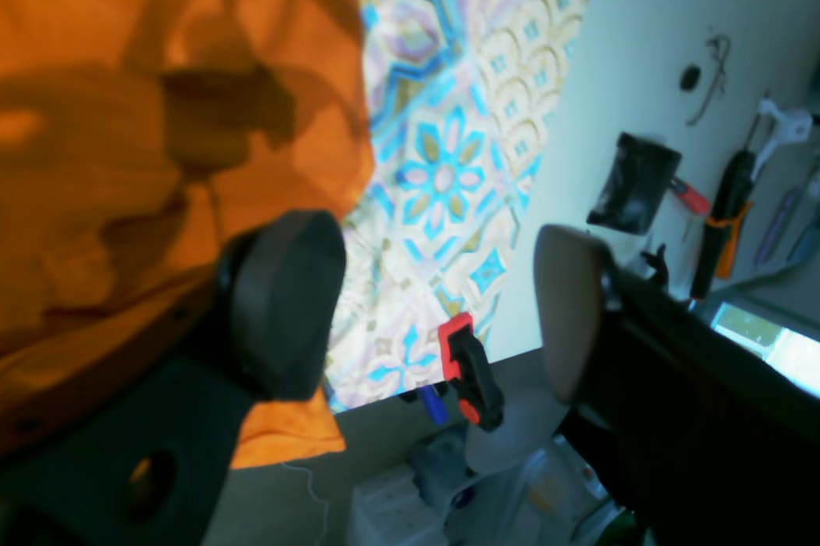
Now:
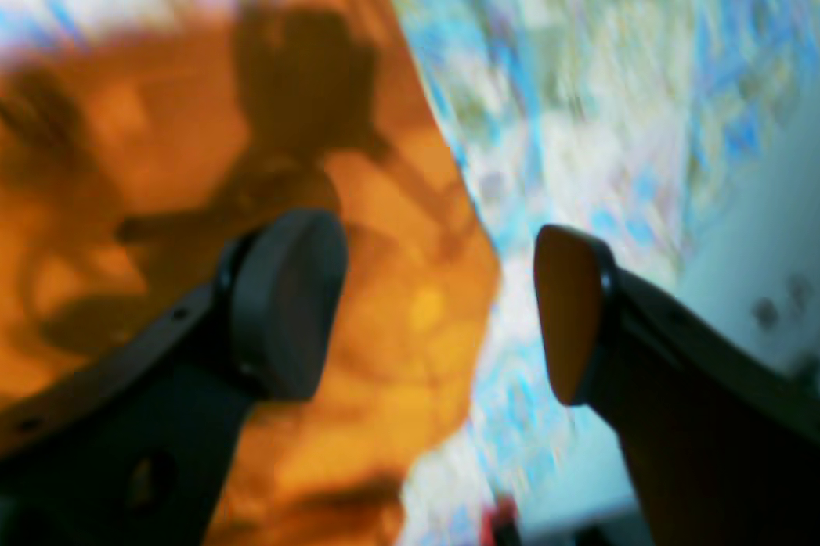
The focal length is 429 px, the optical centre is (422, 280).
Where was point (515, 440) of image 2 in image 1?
[453, 233]
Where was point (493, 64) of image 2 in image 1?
out of view
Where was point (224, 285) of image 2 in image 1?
on the gripper
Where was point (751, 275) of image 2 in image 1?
[669, 22]
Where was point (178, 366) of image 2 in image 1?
on the gripper
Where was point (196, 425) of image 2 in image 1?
on the gripper
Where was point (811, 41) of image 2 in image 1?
out of view
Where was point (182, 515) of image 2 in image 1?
on the gripper
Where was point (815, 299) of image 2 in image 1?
[737, 74]
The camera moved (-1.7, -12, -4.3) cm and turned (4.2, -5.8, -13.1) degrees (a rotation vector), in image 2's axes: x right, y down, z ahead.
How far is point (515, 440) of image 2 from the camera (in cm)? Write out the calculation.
Same point in image 1: (453, 233)
Lens distortion: small
Without the rotation = (453, 233) rotated by (-4.2, 5.8, 13.1) degrees = (503, 277)
Shift in y = 277 - 440 = -163 px
Pixels from centre = 277 - 280 = -3 px
Depth = (focal length * move down - pixels from centre * move ahead) / shift = (429 * (-12) - (-3) * (-4.3)) / (-163) = (-5148 - 12.9) / (-163) = -5160.9 / (-163) = 31.7 cm
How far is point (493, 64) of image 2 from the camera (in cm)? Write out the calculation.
Same point in image 1: out of view, so can't triangulate
Estimated depth ~ 16.6 cm
